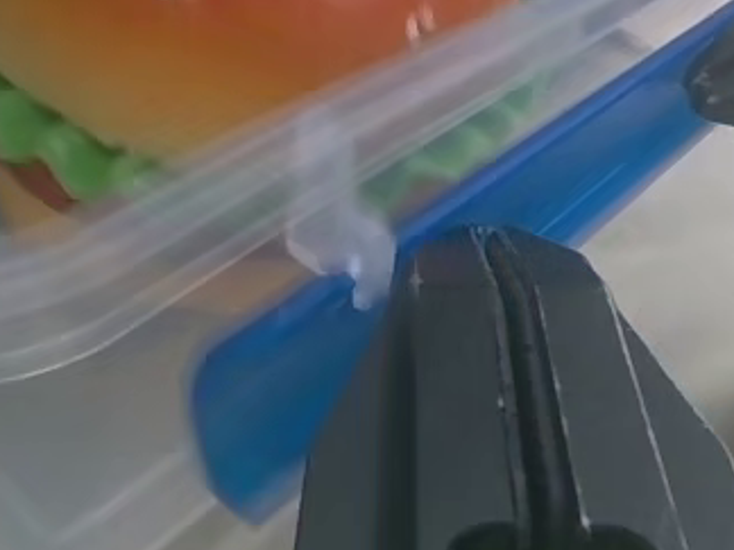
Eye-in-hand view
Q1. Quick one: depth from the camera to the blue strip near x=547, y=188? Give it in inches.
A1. 5.0 inches or so.

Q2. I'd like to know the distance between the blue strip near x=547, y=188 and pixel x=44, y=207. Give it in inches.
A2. Approximately 3.4 inches.

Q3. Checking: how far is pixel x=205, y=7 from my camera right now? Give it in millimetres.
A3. It's roughly 134 millimetres from the lens.

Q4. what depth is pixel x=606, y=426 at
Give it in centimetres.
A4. Looks like 6.4 centimetres.

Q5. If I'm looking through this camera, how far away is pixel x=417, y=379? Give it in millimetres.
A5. The camera is 68 millimetres from pixel x=417, y=379.

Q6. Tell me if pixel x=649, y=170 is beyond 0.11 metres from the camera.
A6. Yes.

